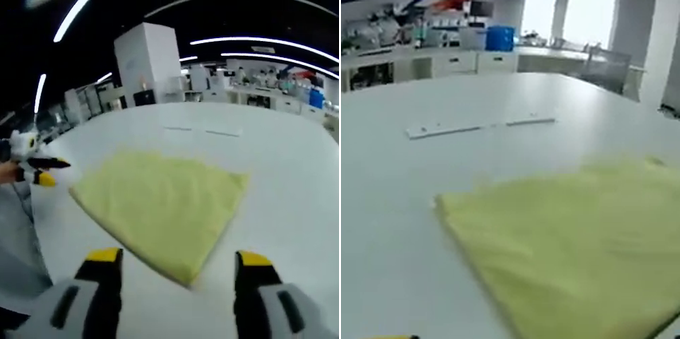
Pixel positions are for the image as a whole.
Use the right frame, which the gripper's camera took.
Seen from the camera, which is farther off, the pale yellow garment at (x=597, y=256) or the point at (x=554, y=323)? the pale yellow garment at (x=597, y=256)
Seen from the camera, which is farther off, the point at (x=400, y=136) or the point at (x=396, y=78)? the point at (x=396, y=78)
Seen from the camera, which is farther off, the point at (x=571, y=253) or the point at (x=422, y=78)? the point at (x=422, y=78)
